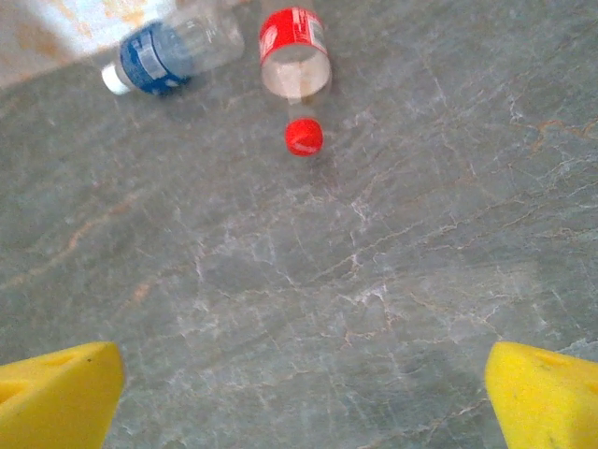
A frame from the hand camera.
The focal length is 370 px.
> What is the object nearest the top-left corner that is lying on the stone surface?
A clear plastic bottle.
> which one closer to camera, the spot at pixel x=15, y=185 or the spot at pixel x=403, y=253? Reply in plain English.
The spot at pixel x=403, y=253 is closest.
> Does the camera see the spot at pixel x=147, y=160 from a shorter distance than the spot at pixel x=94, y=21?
yes
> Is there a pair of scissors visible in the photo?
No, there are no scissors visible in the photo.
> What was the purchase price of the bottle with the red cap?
The photo cannot show that.
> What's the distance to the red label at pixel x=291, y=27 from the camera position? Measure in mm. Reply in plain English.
306 mm.
